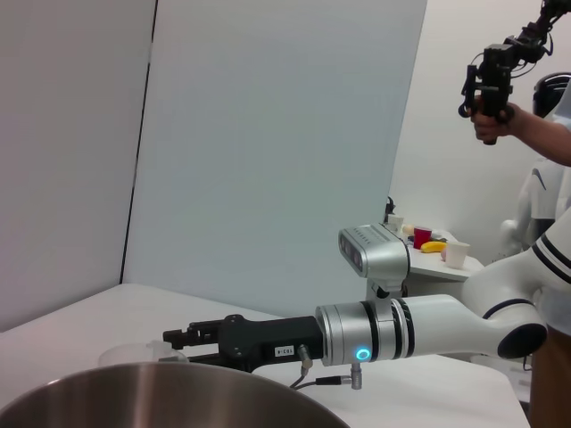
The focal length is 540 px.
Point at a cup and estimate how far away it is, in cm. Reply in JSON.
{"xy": [457, 250], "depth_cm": 182.6}
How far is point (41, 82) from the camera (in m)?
0.633
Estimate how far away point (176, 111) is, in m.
0.862
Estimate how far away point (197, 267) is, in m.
0.886
